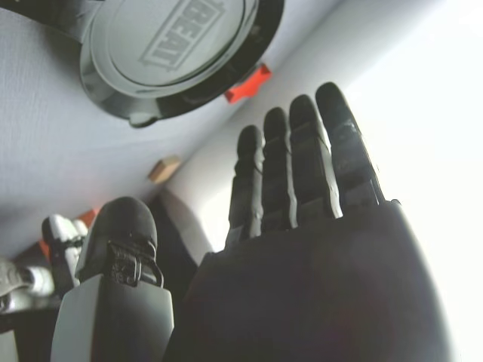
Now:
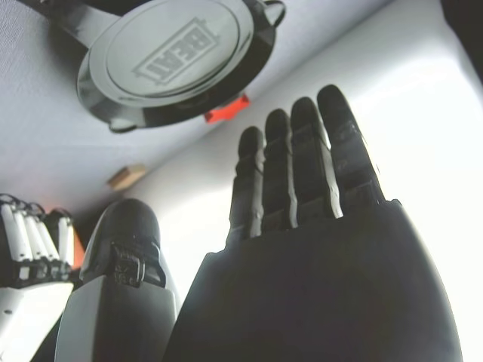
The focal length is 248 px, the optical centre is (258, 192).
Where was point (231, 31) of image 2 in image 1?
out of view
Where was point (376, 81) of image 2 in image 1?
[416, 22]
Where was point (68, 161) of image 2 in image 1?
[104, 162]
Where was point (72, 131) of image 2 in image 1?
[99, 132]
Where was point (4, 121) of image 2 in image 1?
[33, 131]
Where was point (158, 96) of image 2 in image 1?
[172, 83]
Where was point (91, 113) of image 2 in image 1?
[107, 111]
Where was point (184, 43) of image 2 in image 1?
[185, 19]
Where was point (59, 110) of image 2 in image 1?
[81, 113]
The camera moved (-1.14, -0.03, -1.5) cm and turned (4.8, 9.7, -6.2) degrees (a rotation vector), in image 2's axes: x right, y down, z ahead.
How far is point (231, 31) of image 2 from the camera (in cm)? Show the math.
In image 1: out of view, so can't triangulate
Depth: about 19.2 cm
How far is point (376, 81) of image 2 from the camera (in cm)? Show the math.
In image 1: (416, 22)
Lens distortion: small
With the camera's turn undone = (416, 22) rotated by (-4.8, -9.7, 6.2) degrees = (370, 77)
Disparity in x = 370 - 376 = -6 px, too small to triangulate
Depth: about 31.7 cm
